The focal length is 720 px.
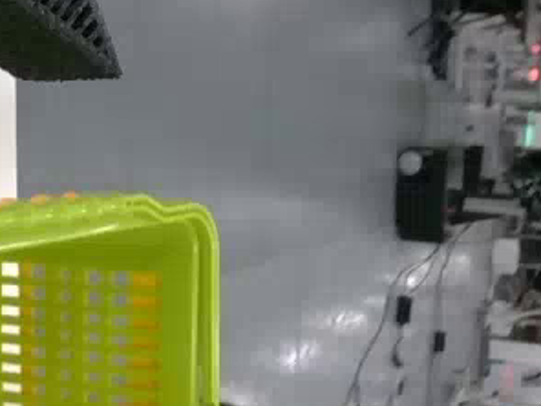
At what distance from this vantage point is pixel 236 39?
8.165ft

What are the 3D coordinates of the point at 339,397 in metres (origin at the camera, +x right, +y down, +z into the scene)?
(0.359, 1.022, 3.699)

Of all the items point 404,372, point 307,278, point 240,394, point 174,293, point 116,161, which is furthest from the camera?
point 404,372

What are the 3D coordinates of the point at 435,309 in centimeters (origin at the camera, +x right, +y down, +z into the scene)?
(140.3, 90.9, 594.6)

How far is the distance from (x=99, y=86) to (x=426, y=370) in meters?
4.525

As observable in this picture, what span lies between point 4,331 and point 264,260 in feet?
7.577

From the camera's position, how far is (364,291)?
4012mm

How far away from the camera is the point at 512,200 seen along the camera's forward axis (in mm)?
4331

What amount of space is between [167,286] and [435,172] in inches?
159.26

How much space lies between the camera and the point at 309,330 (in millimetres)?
3245

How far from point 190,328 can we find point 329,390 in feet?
10.807

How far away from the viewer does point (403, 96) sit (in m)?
4.513

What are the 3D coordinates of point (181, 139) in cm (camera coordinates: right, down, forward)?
(-25.5, -18.3, 219.5)

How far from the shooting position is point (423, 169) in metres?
4.338

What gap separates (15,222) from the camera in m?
0.270

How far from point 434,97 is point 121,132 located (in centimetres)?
384.1

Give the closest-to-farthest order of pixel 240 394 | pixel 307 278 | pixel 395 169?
pixel 240 394, pixel 307 278, pixel 395 169

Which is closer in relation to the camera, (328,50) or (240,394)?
(240,394)

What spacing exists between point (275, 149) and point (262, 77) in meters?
0.284

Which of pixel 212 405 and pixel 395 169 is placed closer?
pixel 212 405

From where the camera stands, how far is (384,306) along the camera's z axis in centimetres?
440.6

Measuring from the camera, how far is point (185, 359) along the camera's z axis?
41.1 centimetres
